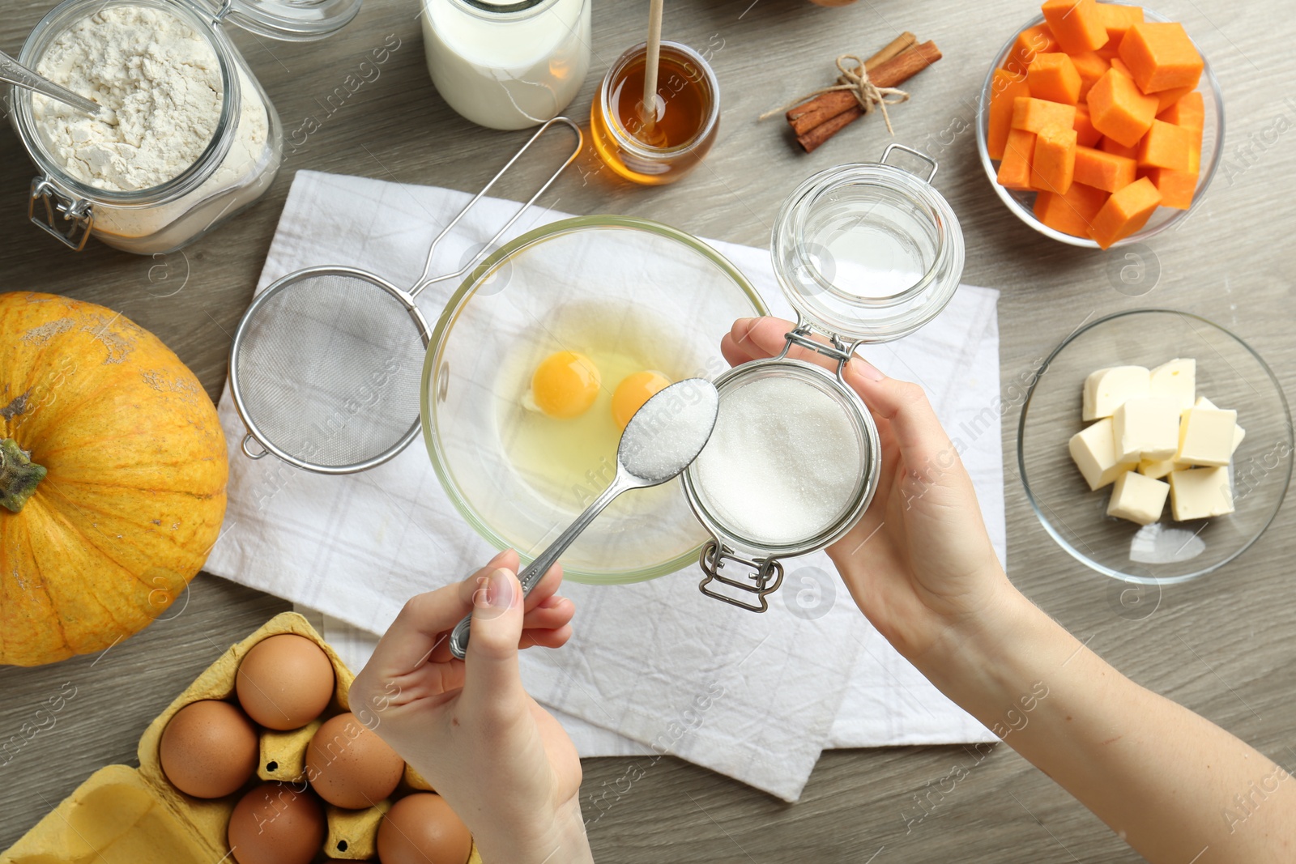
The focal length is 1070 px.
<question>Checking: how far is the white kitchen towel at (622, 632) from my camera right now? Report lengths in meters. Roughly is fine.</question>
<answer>0.50 m</answer>
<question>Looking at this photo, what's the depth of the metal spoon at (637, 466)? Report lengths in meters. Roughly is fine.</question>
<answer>0.39 m</answer>
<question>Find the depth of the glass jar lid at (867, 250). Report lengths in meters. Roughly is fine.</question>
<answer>0.45 m</answer>
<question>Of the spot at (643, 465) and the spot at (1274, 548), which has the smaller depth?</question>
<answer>the spot at (643, 465)</answer>
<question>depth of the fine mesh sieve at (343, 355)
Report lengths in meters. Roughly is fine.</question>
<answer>0.51 m</answer>
